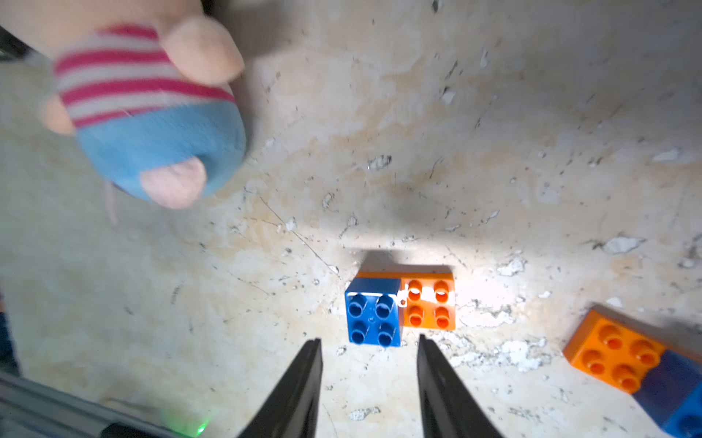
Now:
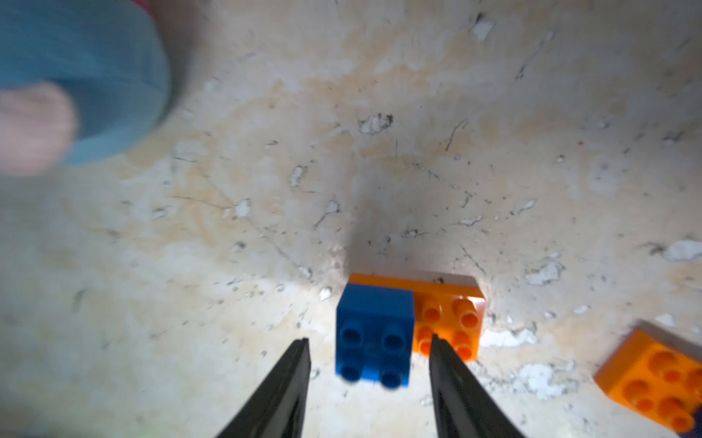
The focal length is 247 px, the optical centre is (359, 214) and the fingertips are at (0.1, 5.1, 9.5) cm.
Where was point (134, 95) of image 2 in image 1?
[229, 157]
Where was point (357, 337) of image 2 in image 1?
[359, 310]
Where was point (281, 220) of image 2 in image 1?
[316, 232]
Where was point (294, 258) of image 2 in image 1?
[325, 259]
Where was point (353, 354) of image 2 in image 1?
[358, 324]
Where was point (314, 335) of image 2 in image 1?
[341, 318]
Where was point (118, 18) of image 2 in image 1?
[224, 117]
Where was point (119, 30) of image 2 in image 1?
[224, 124]
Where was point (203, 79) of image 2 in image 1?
[265, 138]
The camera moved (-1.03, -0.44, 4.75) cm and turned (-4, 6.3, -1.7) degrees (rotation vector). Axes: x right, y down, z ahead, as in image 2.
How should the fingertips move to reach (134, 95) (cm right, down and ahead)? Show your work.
Same point in image 1: (229, 157)
Lens distortion: small
Without the rotation = (229, 157) rotated by (4, -6.3, 1.7) degrees = (191, 129)
Disparity in x = 191 - 134 = 57 px
Pixels from centre = 191 - 359 = -168 px
Depth = (focal length * move right - pixels from centre * move ahead) / disparity = (247 * (-1.03) - (-168) * 4.75) / 57 = (-254.41 - (-798)) / 57 = 543.59 / 57 = 9.5 cm
Right of the camera ≈ -8.8 cm
Down from the camera ≈ -4.3 cm
From the fingertips = (right, down, depth) - fingertips = (-8.8, -4.3, 9.5) - (0.1, 5.1, 9.5) = (-8.9, -9.4, 0.0) cm
Would closing now pinch that exact spot? no
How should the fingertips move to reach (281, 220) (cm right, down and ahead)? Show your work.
Same point in image 1: (316, 232)
Lens distortion: small
Without the rotation = (316, 232) rotated by (4, -6.3, 1.7) degrees = (287, 213)
Disparity in y = 213 - 220 = -7 px, too small to triangulate
Depth ≈ 12.7 cm
Right of the camera = (x - centre x) * depth / focal length = (281 - 359) * 12.7 / 247 = -4.0 cm
Down from the camera = (y - centre y) * depth / focal length = (220 - 214) * 12.7 / 247 = 0.3 cm
From the fingertips = (right, down, depth) - fingertips = (-4.0, 0.3, 12.7) - (0.1, 5.1, 9.5) = (-4.1, -4.8, 3.2) cm
Would closing now pinch that exact spot? no
